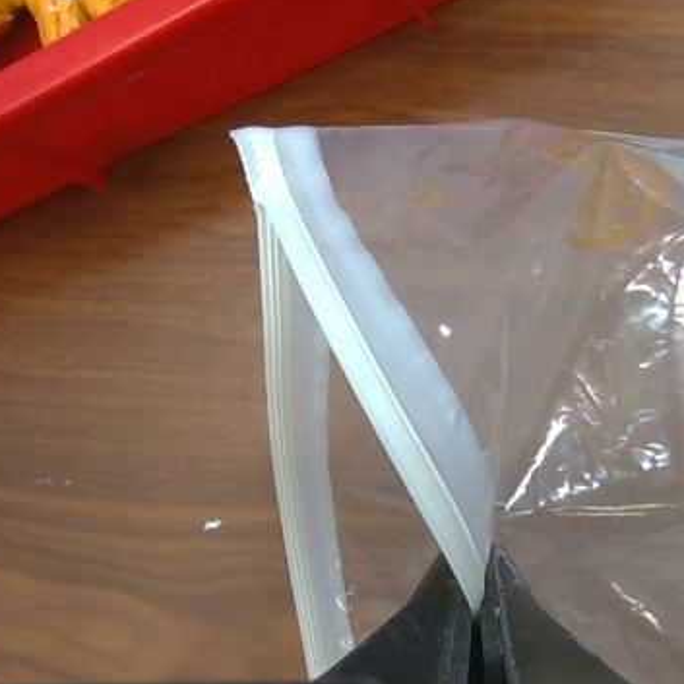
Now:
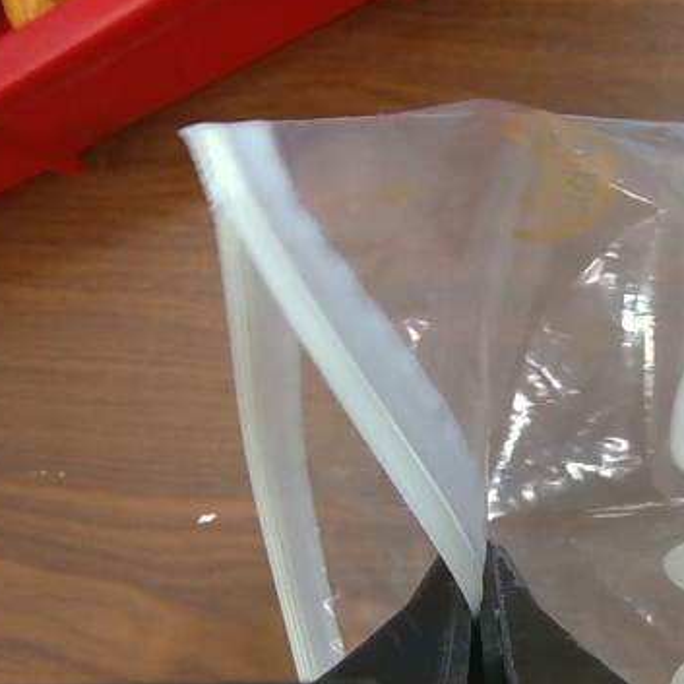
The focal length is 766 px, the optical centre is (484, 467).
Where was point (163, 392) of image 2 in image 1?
[174, 399]
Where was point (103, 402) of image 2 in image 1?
[113, 409]
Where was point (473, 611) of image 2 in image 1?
on the gripper
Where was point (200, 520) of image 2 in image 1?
[205, 527]
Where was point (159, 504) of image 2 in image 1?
[165, 511]
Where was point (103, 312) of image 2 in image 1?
[118, 322]
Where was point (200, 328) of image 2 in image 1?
[214, 337]
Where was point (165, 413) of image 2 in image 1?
[175, 420]
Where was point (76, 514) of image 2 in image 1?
[79, 522]
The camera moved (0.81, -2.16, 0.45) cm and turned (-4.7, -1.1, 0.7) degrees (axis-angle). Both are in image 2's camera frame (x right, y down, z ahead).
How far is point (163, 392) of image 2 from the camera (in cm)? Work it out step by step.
Match in image 1: (174, 399)
Lens distortion: small
Corrected for the turn = (174, 399) rotated by (4.7, 1.1, -0.7) degrees = (187, 340)
Shift in y = 340 - 392 = -52 px
Pixels from centre = 340 - 467 = -127 px
Depth = (focal length × move down - pixels from centre × move ahead) / shift = (766 × (-2.16) - (-127) × 0.45) / (-52) = (-1654.56 - (-57.15)) / (-52) = -1597.41 / (-52) = 30.7 cm
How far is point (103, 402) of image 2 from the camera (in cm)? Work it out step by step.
Match in image 1: (113, 409)
Lens distortion: small
Corrected for the turn = (113, 409) rotated by (4.7, 1.1, -0.7) degrees = (127, 351)
Shift in y = 351 - 402 = -51 px
Pixels from centre = 351 - 467 = -116 px
Depth = (focal length × move down - pixels from centre × move ahead) / shift = (766 × (-2.16) - (-116) × 0.45) / (-51) = (-1654.56 - (-52.2)) / (-51) = -1602.36 / (-51) = 31.4 cm
